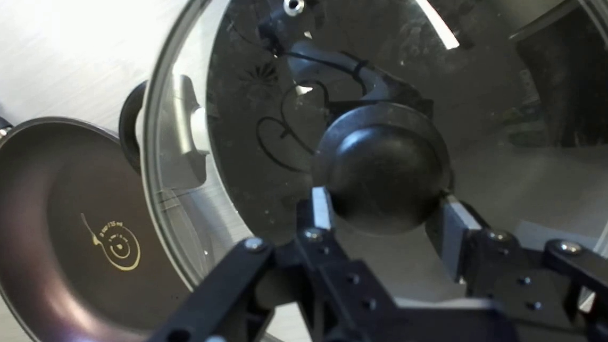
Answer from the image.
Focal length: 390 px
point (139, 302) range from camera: 47cm
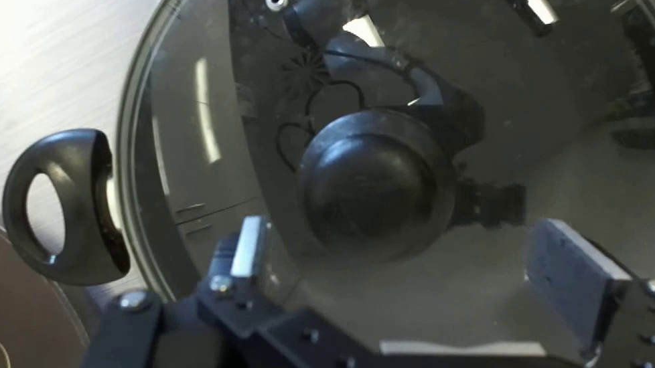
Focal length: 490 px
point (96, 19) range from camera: 34cm
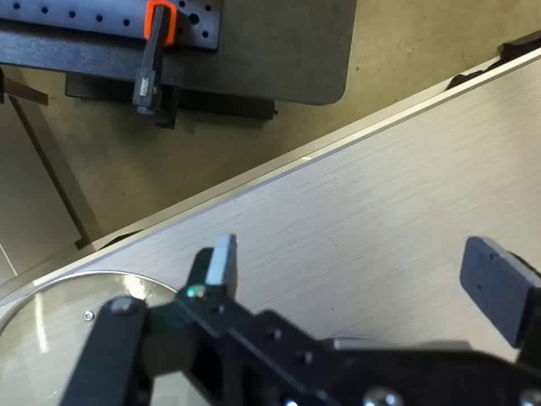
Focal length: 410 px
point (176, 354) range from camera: 11cm
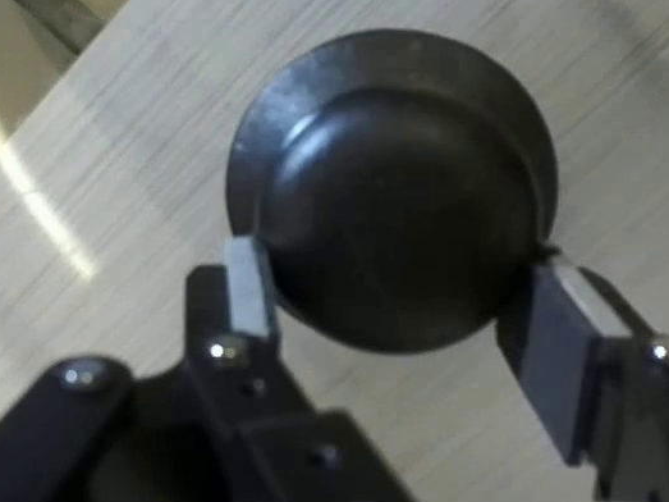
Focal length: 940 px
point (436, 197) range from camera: 16cm
